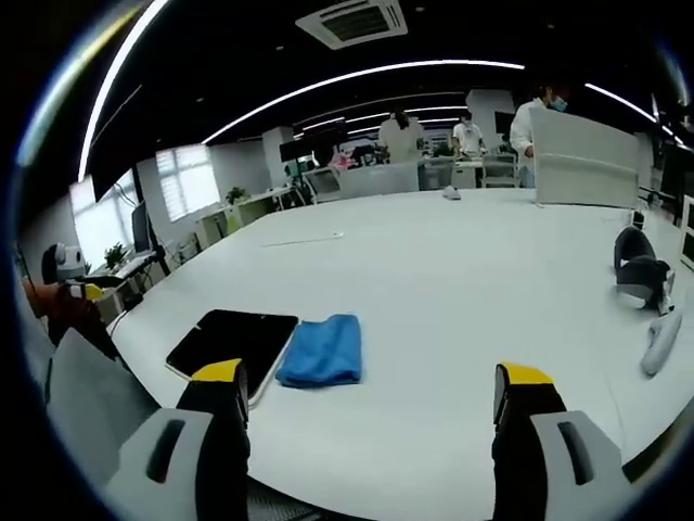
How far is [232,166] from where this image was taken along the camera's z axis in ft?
16.80

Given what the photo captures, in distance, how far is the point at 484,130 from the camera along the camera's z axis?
3.71 m

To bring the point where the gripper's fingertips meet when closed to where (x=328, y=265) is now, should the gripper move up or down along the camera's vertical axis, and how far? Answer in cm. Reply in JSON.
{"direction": "up", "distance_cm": 5.2}

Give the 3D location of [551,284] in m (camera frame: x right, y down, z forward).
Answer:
(0.315, 0.035, 0.278)

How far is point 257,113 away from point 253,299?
18.669 ft

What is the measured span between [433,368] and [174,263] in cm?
523.9

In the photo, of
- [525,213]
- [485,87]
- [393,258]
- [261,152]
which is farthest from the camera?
[261,152]

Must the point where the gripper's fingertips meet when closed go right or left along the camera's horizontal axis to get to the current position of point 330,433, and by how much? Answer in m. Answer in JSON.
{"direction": "left", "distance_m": 0.039}

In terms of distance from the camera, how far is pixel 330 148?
2.16 m

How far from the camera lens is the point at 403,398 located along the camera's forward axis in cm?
18.9

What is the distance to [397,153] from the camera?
7.247 feet

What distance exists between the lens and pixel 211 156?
4.53 metres

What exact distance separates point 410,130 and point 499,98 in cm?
344.7

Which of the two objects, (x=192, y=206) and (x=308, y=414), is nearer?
(x=308, y=414)

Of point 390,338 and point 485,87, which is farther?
point 485,87

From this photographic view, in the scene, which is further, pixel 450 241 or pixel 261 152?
pixel 261 152

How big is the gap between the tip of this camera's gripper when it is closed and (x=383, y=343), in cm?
14.1

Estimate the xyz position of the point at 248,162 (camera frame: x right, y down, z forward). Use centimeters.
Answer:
(-323.6, -294.6, 557.5)

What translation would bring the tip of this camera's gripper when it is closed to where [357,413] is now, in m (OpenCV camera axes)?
(-0.014, 0.086, 0.055)

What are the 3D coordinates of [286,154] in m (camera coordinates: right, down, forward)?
(-1.330, -1.974, 3.636)

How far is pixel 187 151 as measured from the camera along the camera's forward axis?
3.90m

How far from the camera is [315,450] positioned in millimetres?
148

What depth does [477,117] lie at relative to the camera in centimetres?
367.2

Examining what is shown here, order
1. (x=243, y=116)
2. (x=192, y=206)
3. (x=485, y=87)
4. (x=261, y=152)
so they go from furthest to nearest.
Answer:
(x=261, y=152) > (x=192, y=206) > (x=243, y=116) > (x=485, y=87)

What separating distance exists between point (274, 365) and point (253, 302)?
0.19 meters

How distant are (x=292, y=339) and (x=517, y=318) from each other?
0.990 ft

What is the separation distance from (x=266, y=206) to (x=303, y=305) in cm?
441.0
